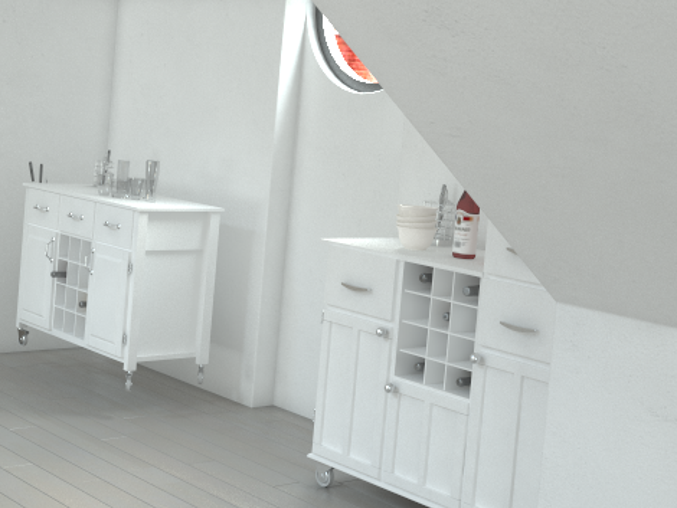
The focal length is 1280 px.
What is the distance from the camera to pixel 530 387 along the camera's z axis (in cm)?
404

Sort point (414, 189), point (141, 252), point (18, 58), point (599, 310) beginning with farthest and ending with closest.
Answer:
point (18, 58) > point (141, 252) > point (414, 189) > point (599, 310)

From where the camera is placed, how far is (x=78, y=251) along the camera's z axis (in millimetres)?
5836

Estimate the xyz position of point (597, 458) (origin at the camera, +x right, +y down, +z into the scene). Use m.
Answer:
(0.71, 0.56, 3.61)

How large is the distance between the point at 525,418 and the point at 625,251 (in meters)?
1.03

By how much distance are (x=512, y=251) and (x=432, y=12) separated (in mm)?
1481

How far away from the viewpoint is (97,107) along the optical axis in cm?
666

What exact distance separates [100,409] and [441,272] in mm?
1943

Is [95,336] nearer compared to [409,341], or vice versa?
[409,341]

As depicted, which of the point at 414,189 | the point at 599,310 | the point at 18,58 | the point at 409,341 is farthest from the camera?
the point at 18,58

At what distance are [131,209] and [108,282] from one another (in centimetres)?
36

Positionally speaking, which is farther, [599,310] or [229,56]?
[229,56]

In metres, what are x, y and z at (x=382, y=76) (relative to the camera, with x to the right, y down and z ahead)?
(0.11, -0.43, 3.07)

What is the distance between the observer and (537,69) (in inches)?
105

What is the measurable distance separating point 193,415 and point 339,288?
131 cm

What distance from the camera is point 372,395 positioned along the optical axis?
4562 millimetres

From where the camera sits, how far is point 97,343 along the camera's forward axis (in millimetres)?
5610

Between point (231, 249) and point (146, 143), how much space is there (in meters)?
0.89

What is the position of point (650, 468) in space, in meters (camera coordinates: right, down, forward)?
(0.82, 0.56, 3.49)

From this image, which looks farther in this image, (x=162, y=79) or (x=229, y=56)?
(x=162, y=79)

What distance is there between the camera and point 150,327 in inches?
219

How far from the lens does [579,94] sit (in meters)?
2.66

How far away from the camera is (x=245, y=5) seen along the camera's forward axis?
586 cm
